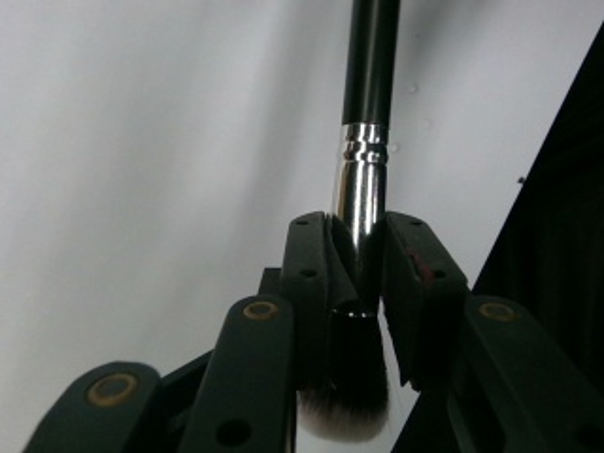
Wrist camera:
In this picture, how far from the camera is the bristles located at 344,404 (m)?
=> 0.08 metres
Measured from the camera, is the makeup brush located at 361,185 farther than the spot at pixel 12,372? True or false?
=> false
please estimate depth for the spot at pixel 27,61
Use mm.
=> 140 millimetres
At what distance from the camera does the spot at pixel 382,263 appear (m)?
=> 0.09 metres
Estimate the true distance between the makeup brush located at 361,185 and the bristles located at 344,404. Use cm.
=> 5 centimetres
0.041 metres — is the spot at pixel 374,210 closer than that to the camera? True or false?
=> false
